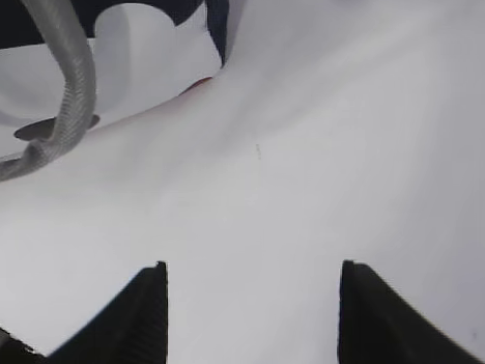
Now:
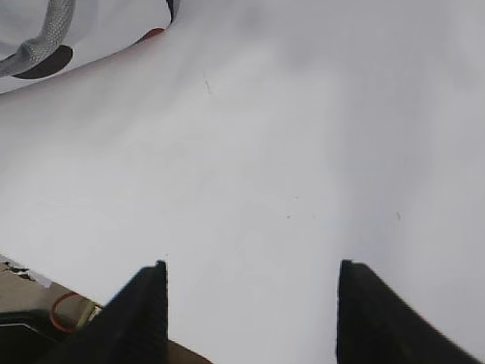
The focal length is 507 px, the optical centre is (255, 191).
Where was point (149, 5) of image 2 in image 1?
[196, 56]
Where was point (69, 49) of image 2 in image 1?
[96, 116]
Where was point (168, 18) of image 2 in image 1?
[218, 66]
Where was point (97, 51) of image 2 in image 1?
[130, 110]
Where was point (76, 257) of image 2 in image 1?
hidden
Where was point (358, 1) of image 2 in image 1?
[456, 51]
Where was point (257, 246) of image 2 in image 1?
[300, 352]
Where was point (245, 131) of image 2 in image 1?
[297, 209]
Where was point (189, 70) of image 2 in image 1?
[237, 127]
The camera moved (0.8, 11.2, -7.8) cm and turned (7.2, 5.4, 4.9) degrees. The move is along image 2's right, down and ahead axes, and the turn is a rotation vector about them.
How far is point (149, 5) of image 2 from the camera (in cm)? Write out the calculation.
Same point in image 1: (196, 56)
Lens distortion: small
Without the rotation = (196, 56) rotated by (-7.2, -5.4, -4.9) degrees = (140, 128)
Parallax in y = 128 - 5 = 123 px
Pixels from centre = 128 - 191 = -63 px
Depth = (focal length * move down - pixels from centre * move ahead) / parallax = (507 * 11.2 - (-63) * (-7.8)) / 123 = (5678.4 - 491.4) / 123 = 5187 / 123 = 42.2 cm
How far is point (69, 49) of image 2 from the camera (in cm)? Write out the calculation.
Same point in image 1: (96, 116)
Lens distortion: small
Without the rotation = (96, 116) rotated by (-7.2, -5.4, -4.9) degrees = (40, 195)
Parallax in y = 195 - 49 = 146 px
Pixels from centre = 195 - 191 = 4 px
Depth = (focal length * move down - pixels from centre * move ahead) / parallax = (507 * 11.2 - 4 * (-7.8)) / 146 = (5678.4 - (-31.2)) / 146 = 5709.6 / 146 = 39.1 cm
